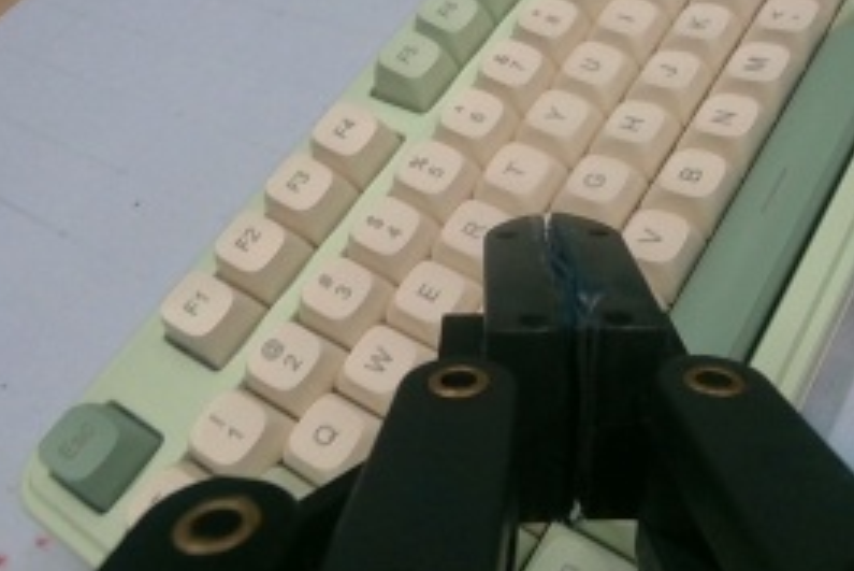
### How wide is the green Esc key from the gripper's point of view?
2.0 cm

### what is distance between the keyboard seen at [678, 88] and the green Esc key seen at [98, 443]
15.4 cm

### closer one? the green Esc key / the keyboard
the green Esc key

